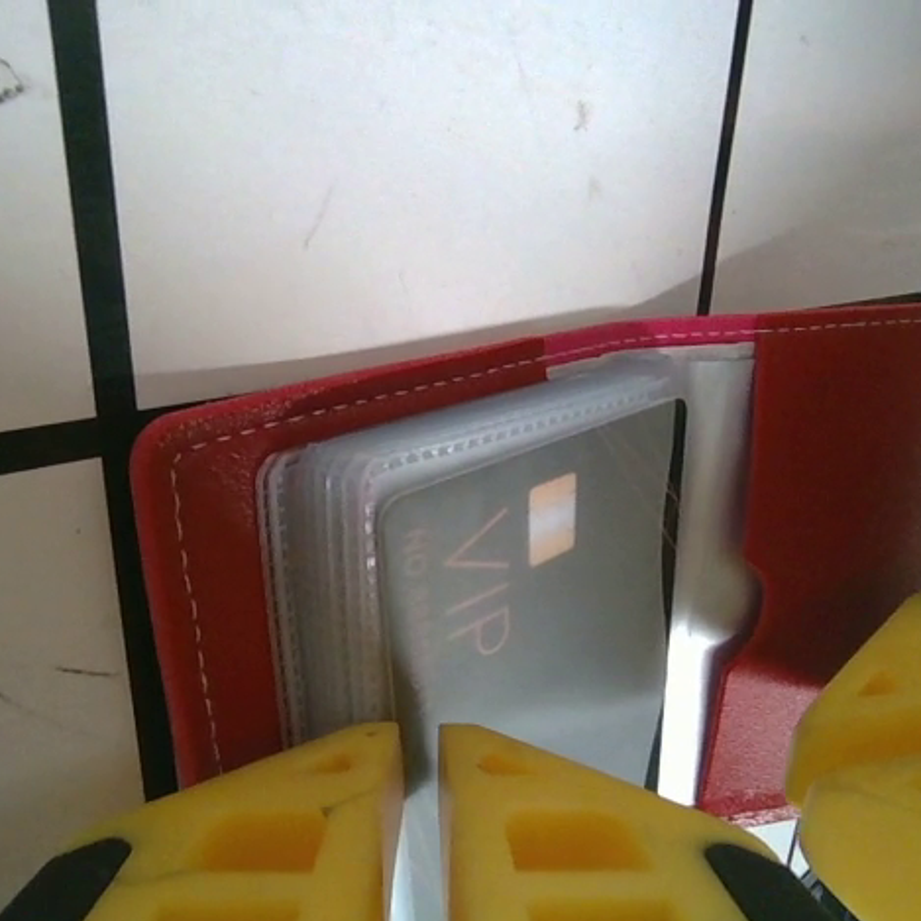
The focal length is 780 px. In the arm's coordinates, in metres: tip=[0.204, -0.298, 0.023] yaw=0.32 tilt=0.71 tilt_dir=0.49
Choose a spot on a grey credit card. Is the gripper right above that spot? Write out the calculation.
Grey credit card: pixel (546, 590)
Where the gripper would land: (414, 757)
Gap right in the picture ≈ 0.023 m
Gap up in the picture ≈ 0.016 m
Picture right, in the arm's axes = (cos(yaw), sin(yaw)) = (cos(0.32), sin(0.32)) = (0.949, 0.315)
Picture up, in the arm's axes = (-sin(yaw), cos(yaw)) = (-0.315, 0.949)
Move = gap right × picture right + gap up × picture up = 0.023 × (0.949, 0.315) + 0.016 × (-0.315, 0.949) = (0.017, 0.022) m
New position = tip + move = (0.204, -0.298) + (0.017, 0.022) = (0.221, -0.276) m
Distance to move = √(0.017² + 0.022²) = 0.028 m
Lined up (within 0.02 m)? 0.028 ≥ 0.02, so no
